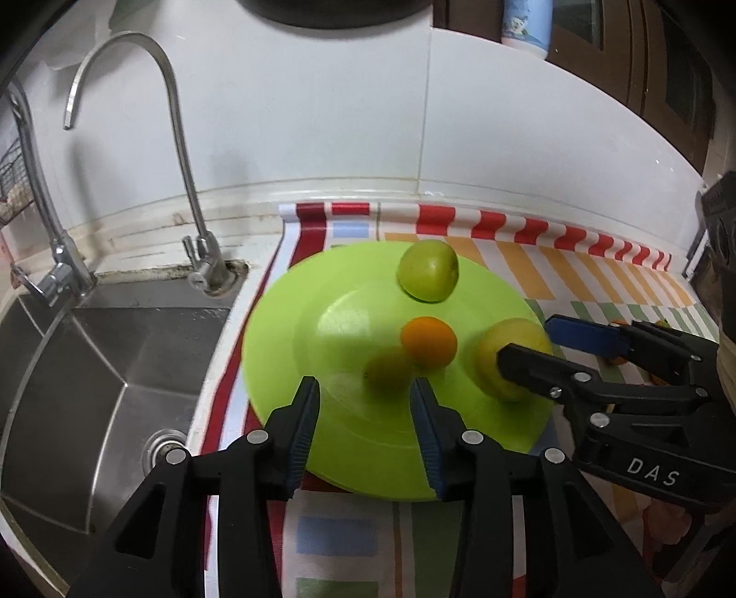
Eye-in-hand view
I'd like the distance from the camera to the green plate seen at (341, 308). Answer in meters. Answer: It's about 0.221 meters away.
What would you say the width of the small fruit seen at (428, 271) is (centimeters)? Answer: About 4.6 centimeters across.
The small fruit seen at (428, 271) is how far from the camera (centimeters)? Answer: Approximately 20.2 centimeters.
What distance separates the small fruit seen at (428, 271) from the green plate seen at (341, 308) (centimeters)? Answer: They're about 7.3 centimeters apart.
